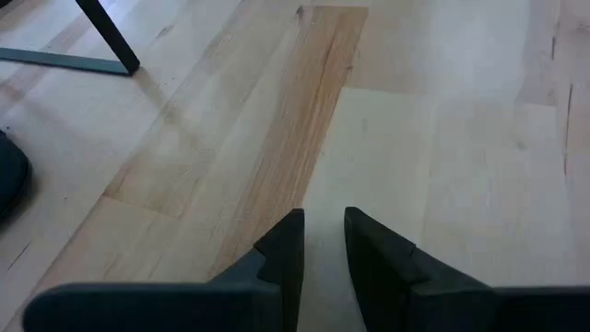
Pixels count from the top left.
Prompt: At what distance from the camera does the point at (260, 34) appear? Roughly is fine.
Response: Depth: 19 cm.

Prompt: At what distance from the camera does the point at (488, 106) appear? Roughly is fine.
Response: Depth: 13 cm.

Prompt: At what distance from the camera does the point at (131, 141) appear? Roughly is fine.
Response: Depth: 15 cm.

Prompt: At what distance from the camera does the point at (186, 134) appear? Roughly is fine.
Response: Depth: 15 cm.

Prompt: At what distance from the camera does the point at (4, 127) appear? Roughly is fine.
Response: Depth: 18 cm.

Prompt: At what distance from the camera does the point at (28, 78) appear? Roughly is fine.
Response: Depth: 20 cm.

